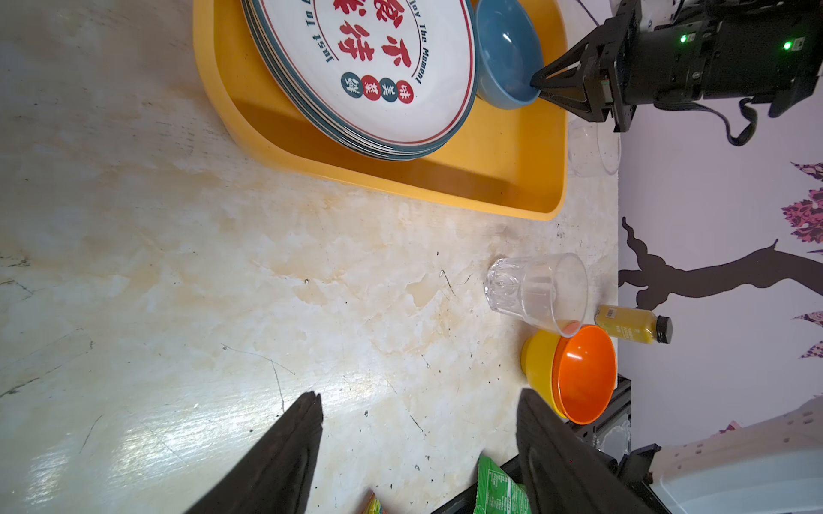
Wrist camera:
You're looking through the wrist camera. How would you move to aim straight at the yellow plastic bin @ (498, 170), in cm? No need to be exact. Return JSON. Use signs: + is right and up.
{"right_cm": 11, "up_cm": 0}

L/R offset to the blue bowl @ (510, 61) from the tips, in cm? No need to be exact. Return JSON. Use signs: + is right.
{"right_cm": 12}

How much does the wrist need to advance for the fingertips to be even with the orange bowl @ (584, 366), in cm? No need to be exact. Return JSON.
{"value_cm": 22}

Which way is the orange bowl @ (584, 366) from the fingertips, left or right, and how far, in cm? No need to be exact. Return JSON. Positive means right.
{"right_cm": 24}

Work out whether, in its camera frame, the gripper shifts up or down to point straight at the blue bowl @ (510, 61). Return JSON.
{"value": "up"}

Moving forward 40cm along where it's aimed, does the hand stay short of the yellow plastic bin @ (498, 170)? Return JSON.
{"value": false}

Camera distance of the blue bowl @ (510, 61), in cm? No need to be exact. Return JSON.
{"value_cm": 34}

